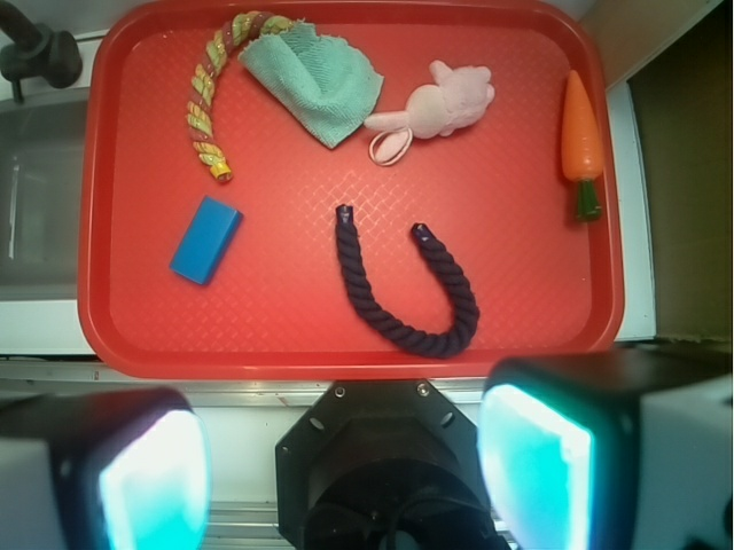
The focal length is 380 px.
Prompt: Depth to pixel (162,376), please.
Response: Looks like 27 centimeters.

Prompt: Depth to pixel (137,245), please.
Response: Looks like 29 centimeters.

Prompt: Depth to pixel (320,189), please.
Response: Looks like 29 centimeters.

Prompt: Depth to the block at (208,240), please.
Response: Looks like 27 centimeters.

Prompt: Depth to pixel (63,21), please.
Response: Looks like 28 centimeters.

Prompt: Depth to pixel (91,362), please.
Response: Looks like 28 centimeters.

